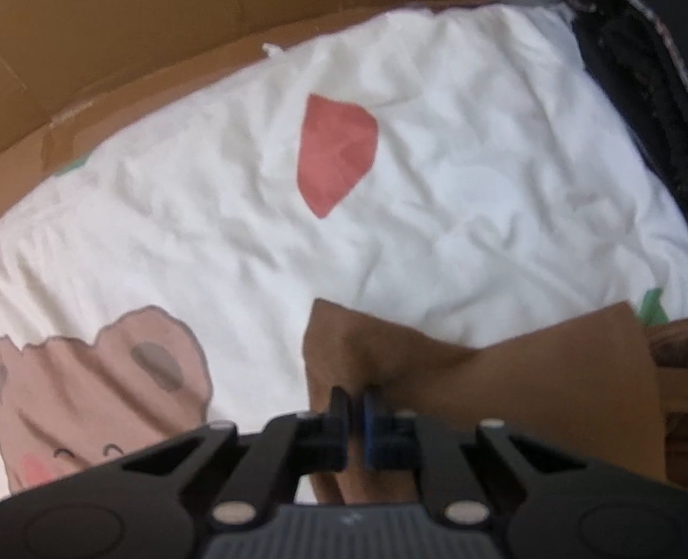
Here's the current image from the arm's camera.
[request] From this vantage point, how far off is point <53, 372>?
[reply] around 200 millimeters
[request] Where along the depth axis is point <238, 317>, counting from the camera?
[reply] around 209 millimeters
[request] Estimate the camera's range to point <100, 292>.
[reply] around 213 millimeters
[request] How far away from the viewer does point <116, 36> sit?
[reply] around 235 millimeters
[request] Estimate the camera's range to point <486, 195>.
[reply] around 219 millimeters
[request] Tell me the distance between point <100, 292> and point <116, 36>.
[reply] around 206 millimeters
